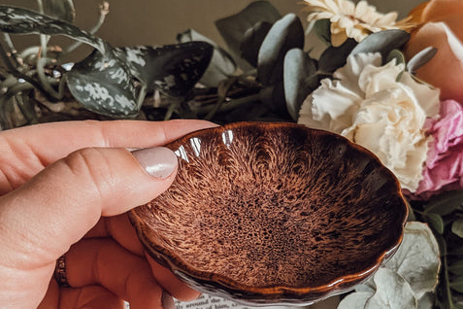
<question>I want the one farther from the camera, point (434, 306) or the cream carnation. Reply in plain English.</question>
<answer>Comparing point (434, 306) with the cream carnation, the object at greater depth is point (434, 306).</answer>
<question>Tell me the distance from the camera to the brown glazed dish at pixel (273, 214). Reply in plain English.</question>
<answer>Measured from the camera, the brown glazed dish at pixel (273, 214) is 11.6in away.</answer>
<question>What is the depth value of point (370, 53)? Reply in plain English.</question>
<answer>In this image, the depth of point (370, 53) is roughly 13.6in.</answer>
<question>What is the depth value of point (287, 189)? Reply in plain English.</question>
<answer>Measured from the camera, point (287, 189) is 12.1in away.</answer>
<question>How far is point (246, 197) from me, looking through this camera? Reply in plain English.</question>
<answer>The estimated depth of point (246, 197) from the camera is 11.9in.</answer>
